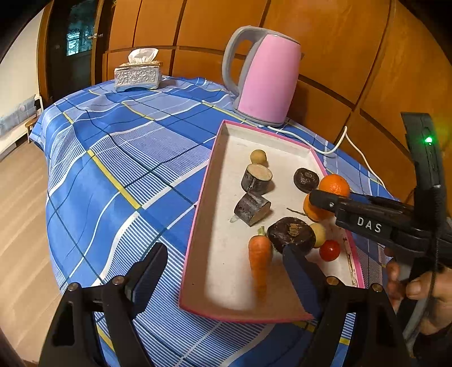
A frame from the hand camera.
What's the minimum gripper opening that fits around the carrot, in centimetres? about 1.9cm
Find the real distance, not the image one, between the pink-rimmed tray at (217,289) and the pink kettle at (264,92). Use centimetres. about 38.9cm
